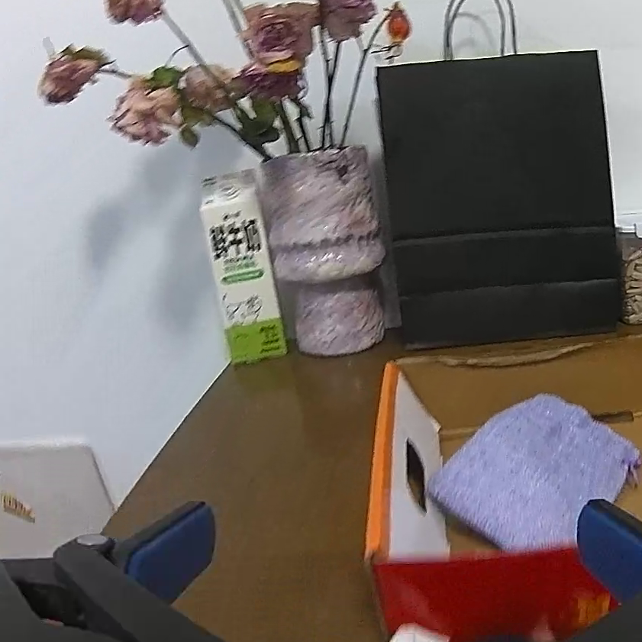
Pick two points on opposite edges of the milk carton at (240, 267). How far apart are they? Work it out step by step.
True size: about 7.2 cm
Edges: (213, 272), (270, 262)
Size in pixels = sqrt((270 - 213)^2 + (272 - 262)^2) = 58 px
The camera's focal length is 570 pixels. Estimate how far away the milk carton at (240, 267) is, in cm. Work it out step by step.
Depth = focal length * true size / size in pixels = 570 * 7.2 / 58 = 70.8 cm
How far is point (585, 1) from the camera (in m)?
0.611
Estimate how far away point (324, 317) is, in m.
0.678
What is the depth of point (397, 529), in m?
0.266
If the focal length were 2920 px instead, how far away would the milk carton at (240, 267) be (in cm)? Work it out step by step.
Depth = focal length * true size / size in pixels = 2920 * 7.2 / 58 = 362.5 cm
